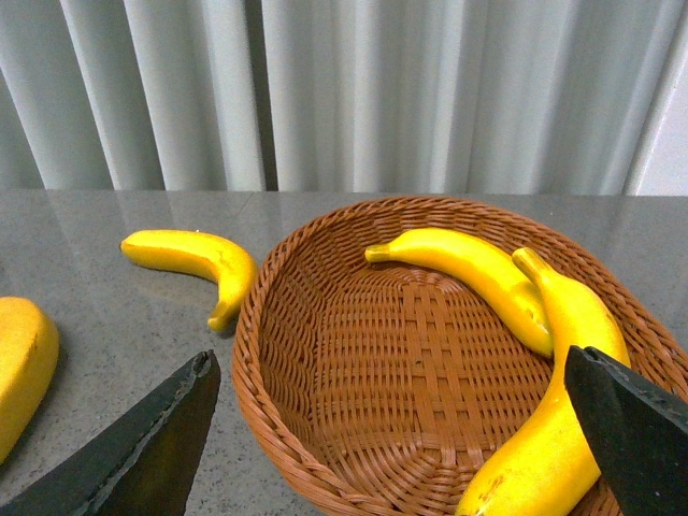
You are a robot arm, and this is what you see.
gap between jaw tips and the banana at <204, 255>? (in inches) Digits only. 13.0
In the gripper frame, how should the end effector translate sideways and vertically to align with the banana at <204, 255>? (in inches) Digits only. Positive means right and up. [-5.5, -4.8]
